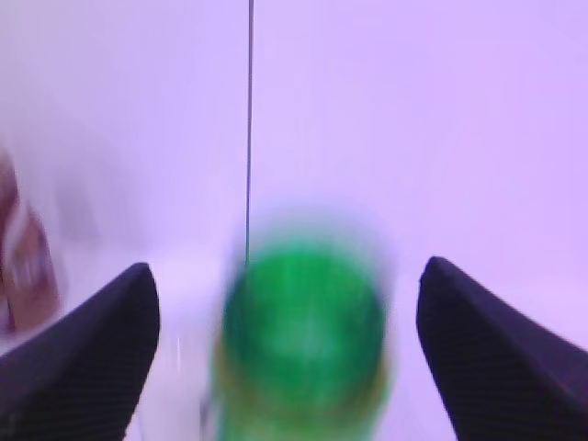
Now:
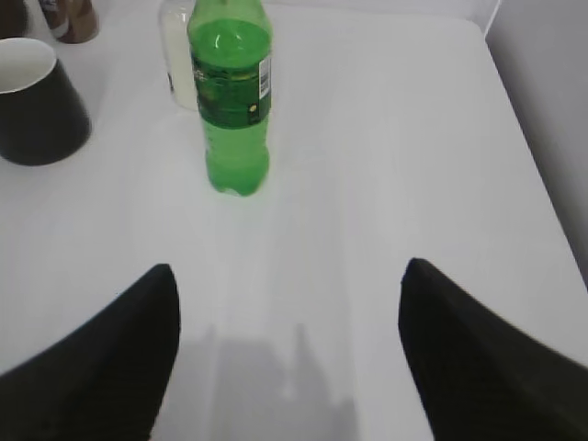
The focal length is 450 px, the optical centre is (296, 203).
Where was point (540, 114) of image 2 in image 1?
out of view
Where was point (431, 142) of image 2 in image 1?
out of view
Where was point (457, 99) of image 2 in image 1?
out of view
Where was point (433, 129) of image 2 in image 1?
out of view
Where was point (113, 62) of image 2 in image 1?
hidden
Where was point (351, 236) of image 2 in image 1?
out of view
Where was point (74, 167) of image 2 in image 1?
out of view
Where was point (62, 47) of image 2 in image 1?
out of view
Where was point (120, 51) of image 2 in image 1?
hidden
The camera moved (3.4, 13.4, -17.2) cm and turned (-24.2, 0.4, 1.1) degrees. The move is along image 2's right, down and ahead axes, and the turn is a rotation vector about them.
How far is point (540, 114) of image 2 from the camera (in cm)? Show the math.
Match in image 1: out of view, so can't triangulate
Estimated depth ≈ 52.9 cm
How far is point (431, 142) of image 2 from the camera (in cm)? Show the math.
Match in image 1: out of view, so can't triangulate
Estimated depth ≈ 47.1 cm
